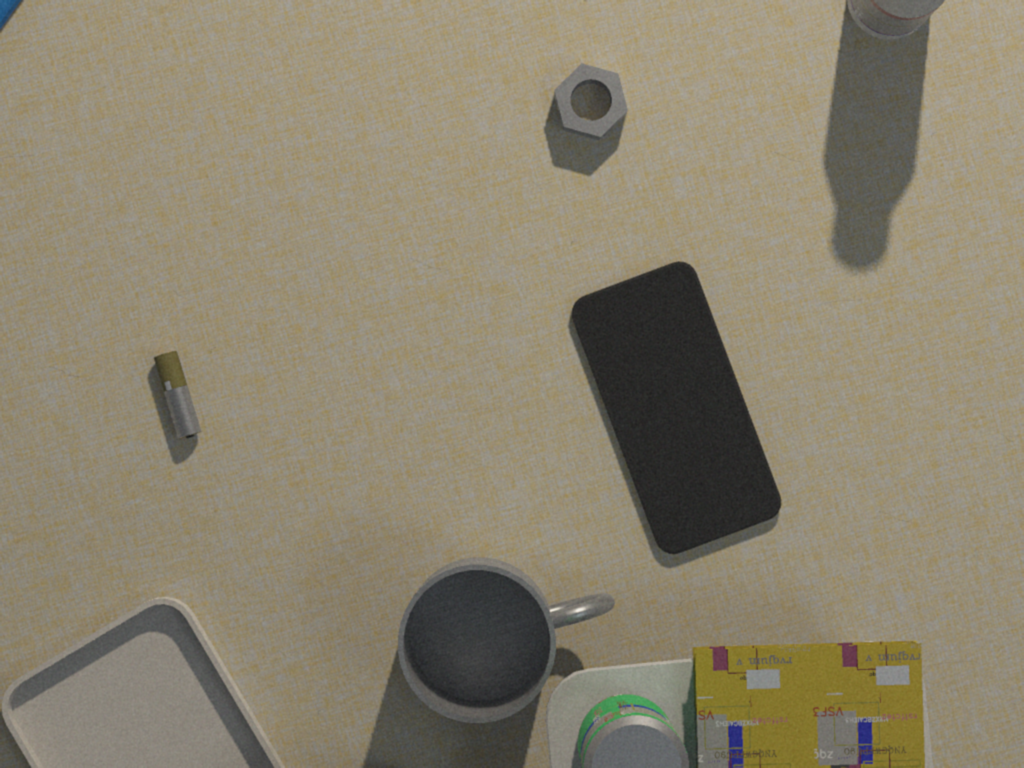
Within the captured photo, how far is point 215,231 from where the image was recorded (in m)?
1.636

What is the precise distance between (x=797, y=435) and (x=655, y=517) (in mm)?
97

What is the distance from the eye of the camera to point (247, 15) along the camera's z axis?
163.9 centimetres

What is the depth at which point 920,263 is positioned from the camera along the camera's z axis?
5.364ft

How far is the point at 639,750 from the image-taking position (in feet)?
4.548

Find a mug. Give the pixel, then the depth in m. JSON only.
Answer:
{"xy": [484, 638], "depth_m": 1.626}

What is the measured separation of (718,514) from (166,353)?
33.5cm

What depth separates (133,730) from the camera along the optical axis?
162.5 cm

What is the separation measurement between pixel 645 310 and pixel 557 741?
26.6 centimetres

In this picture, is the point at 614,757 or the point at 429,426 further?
the point at 429,426

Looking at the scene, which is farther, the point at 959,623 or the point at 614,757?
the point at 959,623

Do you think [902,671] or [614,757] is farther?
[902,671]

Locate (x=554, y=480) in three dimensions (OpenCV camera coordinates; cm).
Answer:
(2.5, 5.7, 163.2)

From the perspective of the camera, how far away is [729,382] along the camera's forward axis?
5.332 feet

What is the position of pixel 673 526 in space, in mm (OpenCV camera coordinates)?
(94, 83, 1623)

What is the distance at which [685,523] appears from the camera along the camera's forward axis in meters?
1.623

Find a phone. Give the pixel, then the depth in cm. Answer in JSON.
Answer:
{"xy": [676, 407], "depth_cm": 162.5}

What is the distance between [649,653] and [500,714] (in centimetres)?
14.0

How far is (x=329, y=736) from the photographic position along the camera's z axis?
1628 millimetres
